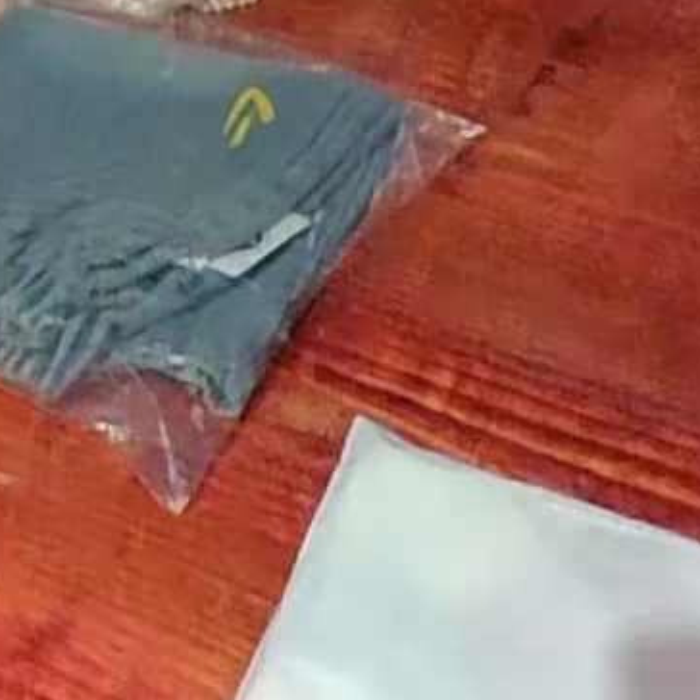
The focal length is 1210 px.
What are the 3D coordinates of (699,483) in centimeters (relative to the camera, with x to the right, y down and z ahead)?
(15.2, 5.8, 54.6)

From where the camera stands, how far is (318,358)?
573 millimetres

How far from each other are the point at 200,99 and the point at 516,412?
25.1cm

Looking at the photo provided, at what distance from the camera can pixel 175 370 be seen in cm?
53.1

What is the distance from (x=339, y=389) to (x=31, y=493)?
14.7 centimetres

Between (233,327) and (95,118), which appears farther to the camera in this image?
(95,118)

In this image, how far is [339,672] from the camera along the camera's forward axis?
17.79 inches

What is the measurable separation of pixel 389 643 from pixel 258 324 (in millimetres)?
159

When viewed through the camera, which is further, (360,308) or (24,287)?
(360,308)

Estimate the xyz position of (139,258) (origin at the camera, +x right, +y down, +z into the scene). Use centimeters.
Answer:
(-9.5, -4.1, 54.2)

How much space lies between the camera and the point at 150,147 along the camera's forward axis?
61.0 centimetres

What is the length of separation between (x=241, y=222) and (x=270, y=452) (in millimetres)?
116

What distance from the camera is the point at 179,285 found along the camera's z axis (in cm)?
54.5

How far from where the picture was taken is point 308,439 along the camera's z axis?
1.781 ft

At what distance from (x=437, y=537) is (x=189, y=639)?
0.353 feet

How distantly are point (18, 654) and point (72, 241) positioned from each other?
0.613 ft

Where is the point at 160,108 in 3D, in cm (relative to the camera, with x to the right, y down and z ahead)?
(-10.3, -13.1, 64.9)

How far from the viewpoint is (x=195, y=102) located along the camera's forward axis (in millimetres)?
656

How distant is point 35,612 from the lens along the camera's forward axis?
486 millimetres

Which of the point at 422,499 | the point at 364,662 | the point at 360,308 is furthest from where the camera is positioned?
the point at 360,308

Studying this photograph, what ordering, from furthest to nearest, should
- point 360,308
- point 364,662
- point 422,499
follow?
point 360,308 → point 422,499 → point 364,662

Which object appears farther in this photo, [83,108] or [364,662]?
[83,108]

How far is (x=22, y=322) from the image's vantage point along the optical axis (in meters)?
0.522
